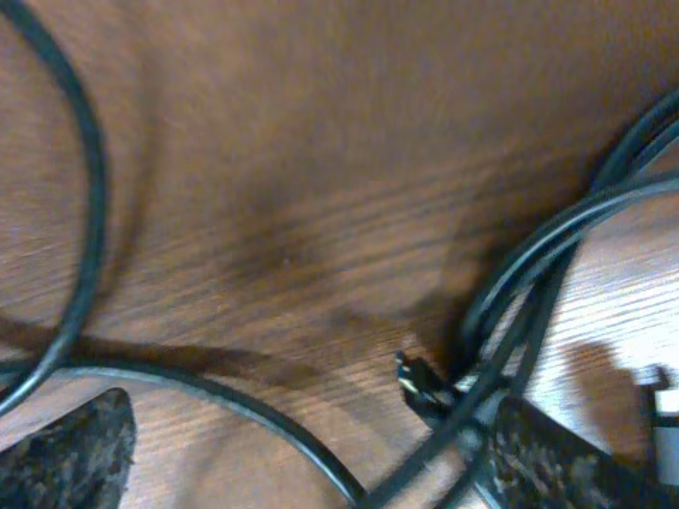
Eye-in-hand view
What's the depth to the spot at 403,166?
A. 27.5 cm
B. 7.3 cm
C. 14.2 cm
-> C
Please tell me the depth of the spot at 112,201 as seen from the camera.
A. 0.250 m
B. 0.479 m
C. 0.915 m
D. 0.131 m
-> D
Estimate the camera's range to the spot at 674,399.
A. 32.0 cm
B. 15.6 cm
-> B
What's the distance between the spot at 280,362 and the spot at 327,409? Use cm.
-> 2.1 cm
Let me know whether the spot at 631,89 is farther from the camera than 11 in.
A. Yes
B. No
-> B
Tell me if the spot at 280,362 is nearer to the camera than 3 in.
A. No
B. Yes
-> A
